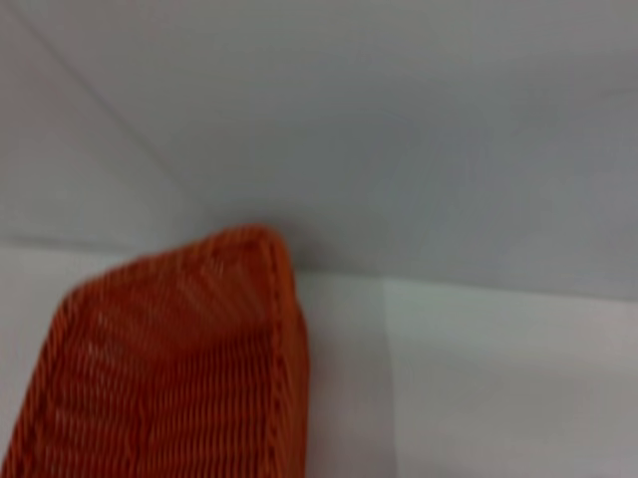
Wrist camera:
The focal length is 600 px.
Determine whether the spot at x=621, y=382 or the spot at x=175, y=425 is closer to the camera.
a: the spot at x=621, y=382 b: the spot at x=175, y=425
a
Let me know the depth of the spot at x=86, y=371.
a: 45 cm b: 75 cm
a
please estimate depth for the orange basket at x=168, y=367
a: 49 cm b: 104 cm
a
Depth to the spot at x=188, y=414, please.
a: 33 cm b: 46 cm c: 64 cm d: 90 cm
b
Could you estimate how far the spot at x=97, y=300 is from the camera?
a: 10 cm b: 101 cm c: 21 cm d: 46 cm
d
